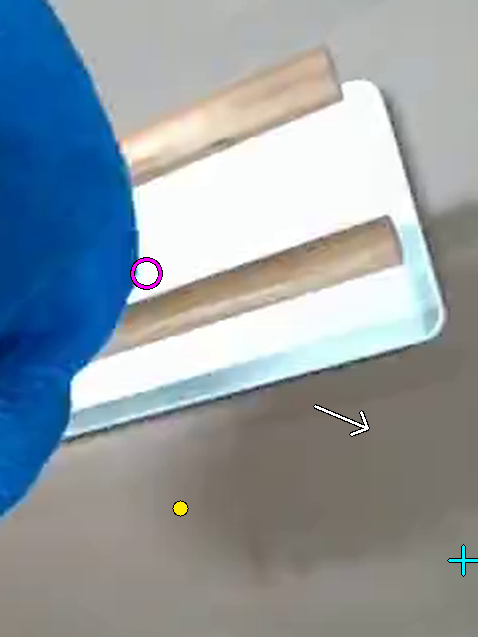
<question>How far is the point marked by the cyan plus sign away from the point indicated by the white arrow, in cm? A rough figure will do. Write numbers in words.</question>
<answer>six centimetres</answer>
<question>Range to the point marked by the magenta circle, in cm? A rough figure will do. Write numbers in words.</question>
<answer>thirty-five centimetres</answer>
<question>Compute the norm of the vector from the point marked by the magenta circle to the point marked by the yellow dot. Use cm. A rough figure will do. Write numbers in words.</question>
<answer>eleven centimetres</answer>
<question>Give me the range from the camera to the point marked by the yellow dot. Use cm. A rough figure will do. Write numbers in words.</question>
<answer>thirty-five centimetres</answer>
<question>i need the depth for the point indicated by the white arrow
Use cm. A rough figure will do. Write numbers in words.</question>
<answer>thirty-two centimetres</answer>
